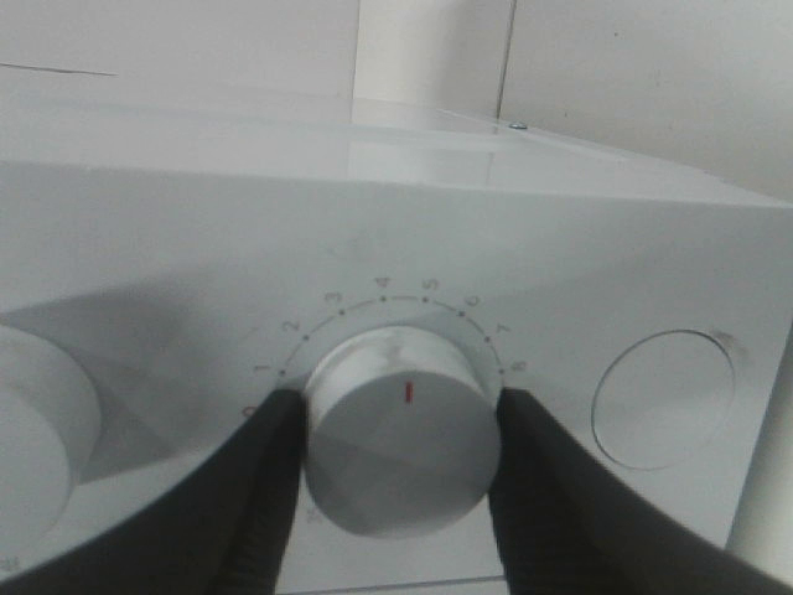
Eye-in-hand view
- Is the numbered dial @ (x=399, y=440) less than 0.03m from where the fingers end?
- yes
